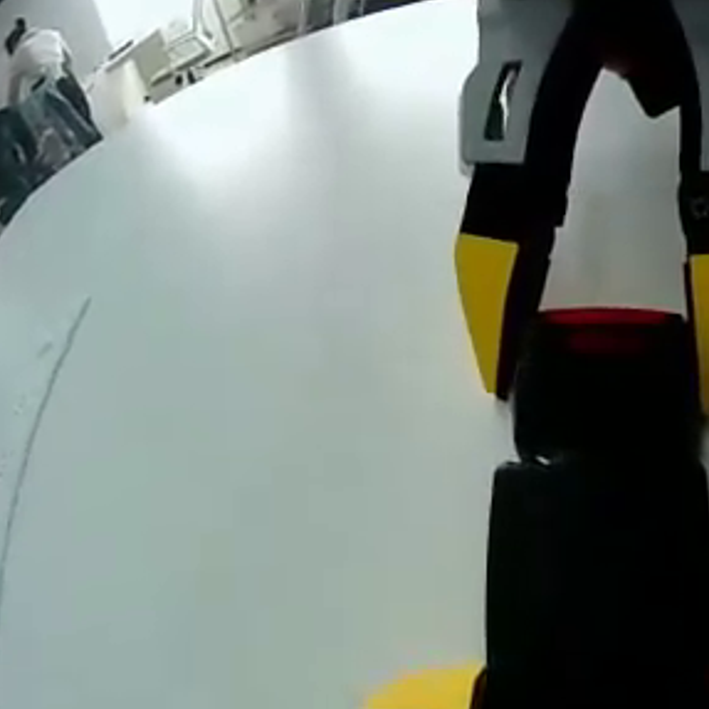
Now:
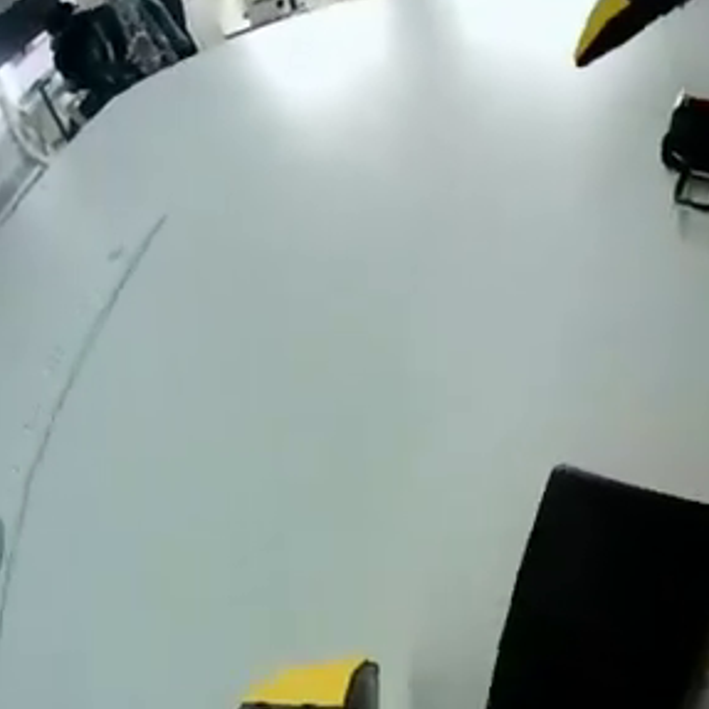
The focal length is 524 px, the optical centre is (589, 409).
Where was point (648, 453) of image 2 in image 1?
hidden
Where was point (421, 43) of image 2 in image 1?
[318, 88]
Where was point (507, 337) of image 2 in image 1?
[445, 349]
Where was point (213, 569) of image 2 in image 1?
[189, 648]
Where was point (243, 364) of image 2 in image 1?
[185, 431]
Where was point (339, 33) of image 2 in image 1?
[238, 91]
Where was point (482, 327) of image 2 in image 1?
[418, 344]
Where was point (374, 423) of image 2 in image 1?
[324, 463]
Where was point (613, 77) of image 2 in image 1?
hidden
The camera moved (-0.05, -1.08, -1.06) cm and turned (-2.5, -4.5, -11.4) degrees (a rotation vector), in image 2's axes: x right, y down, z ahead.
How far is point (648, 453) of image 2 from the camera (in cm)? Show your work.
Same point in image 1: hidden, so can't triangulate
Estimated depth ≈ 17.3 cm
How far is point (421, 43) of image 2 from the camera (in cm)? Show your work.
Same point in image 1: (318, 88)
Lens distortion: too large to triangulate
Estimated depth ≈ 35.9 cm
